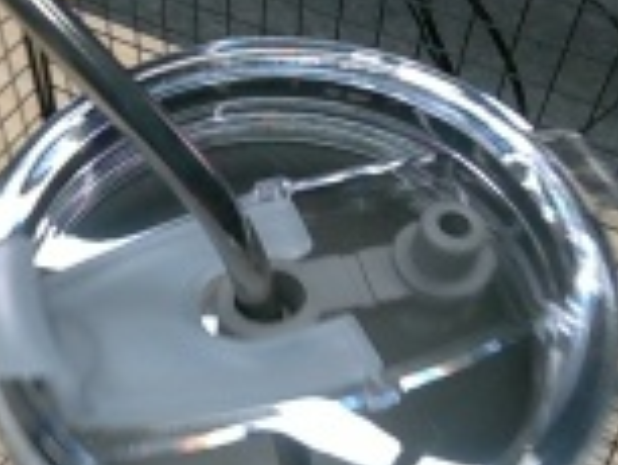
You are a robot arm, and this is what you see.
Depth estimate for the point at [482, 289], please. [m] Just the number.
0.126

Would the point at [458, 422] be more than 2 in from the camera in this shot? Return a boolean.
True

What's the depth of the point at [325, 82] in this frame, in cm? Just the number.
15.2

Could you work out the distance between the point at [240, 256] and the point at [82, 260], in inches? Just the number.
0.9

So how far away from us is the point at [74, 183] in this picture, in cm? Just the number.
12.9

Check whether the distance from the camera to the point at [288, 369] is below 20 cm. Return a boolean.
True

